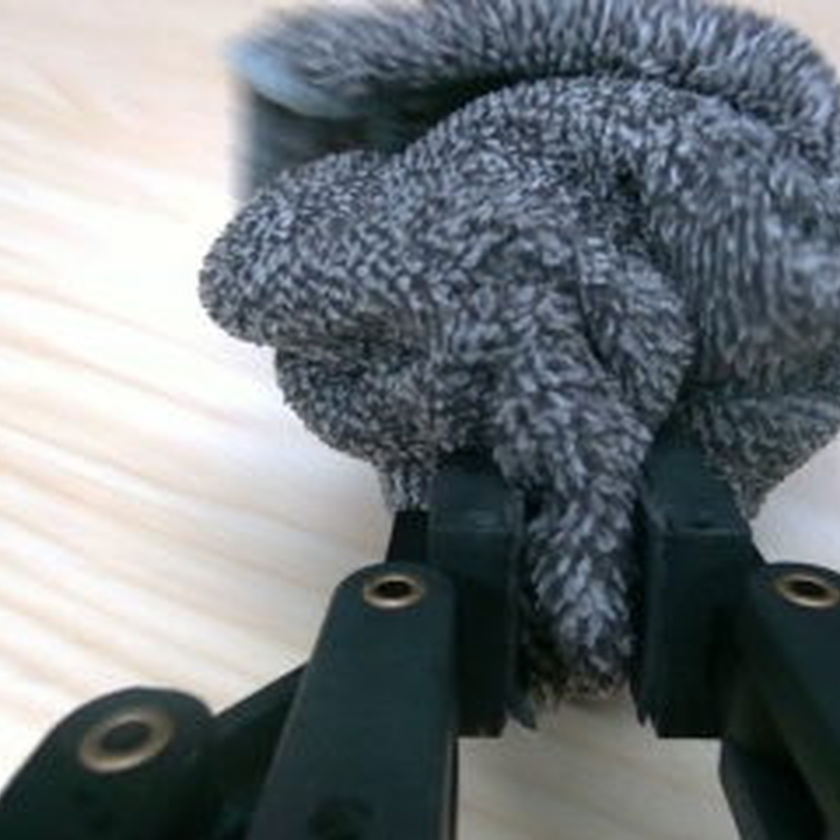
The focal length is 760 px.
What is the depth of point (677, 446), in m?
0.088
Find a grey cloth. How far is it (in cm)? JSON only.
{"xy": [579, 239], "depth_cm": 8.0}
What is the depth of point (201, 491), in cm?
14.7
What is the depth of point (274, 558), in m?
0.141
